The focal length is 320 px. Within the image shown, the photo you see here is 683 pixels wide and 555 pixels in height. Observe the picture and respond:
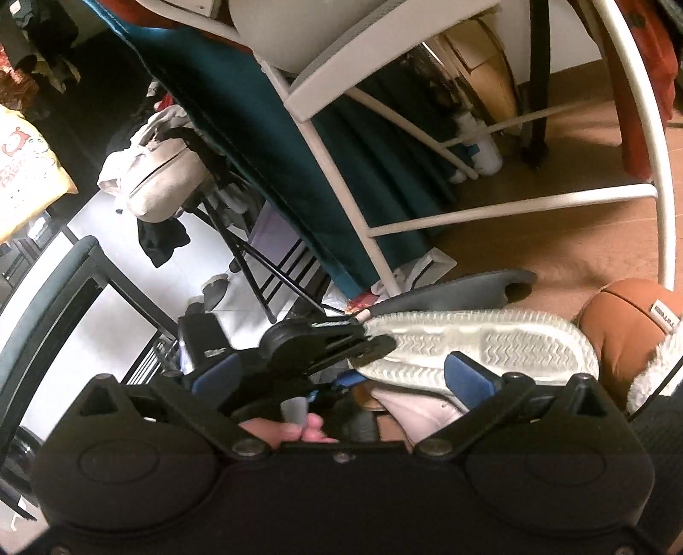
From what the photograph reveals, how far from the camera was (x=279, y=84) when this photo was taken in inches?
15.50

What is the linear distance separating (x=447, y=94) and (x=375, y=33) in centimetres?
45.6

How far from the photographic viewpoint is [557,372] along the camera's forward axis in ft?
0.736

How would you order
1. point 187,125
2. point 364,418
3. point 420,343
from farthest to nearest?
point 187,125, point 364,418, point 420,343

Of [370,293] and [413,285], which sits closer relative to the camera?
[413,285]

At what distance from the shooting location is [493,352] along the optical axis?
0.862 feet

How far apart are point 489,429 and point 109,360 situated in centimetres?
190.8

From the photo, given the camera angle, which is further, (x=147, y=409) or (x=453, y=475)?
(x=147, y=409)

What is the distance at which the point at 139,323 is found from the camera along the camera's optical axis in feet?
4.936

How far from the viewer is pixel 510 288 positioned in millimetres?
378

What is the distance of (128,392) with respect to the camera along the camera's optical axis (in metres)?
0.070

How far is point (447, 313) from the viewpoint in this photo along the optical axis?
0.304 meters

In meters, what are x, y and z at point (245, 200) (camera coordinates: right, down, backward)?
(-0.453, -0.373, -1.410)

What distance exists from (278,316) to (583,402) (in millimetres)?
885

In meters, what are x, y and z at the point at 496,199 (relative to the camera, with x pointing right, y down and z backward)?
(0.322, -0.170, -0.597)

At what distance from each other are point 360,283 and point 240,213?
3.766 ft

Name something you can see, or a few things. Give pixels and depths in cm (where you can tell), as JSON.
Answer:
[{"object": "white ridged sole", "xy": [490, 341], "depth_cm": 27.0}, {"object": "brown fleece-lined slipper", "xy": [628, 324]}, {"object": "black folding chair", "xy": [246, 273], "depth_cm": 74.5}, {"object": "grey flat slipper", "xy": [461, 290], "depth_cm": 37.4}, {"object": "beige bag", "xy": [157, 183], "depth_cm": 43.1}]

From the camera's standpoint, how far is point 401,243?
547mm
